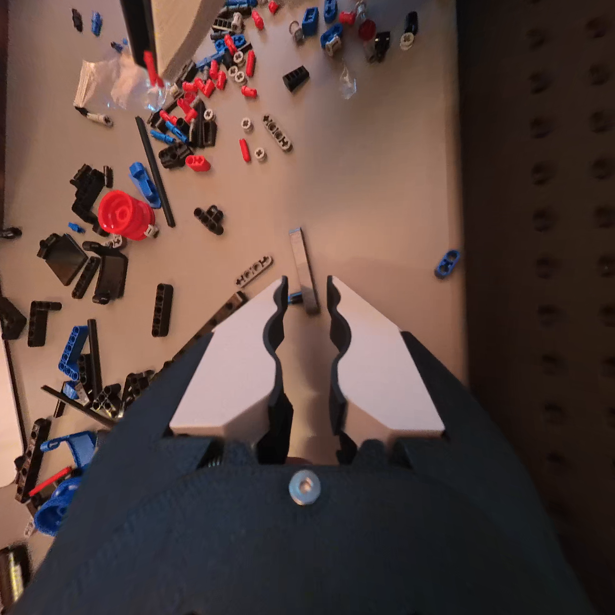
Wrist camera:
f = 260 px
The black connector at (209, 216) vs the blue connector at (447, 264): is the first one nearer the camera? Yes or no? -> No
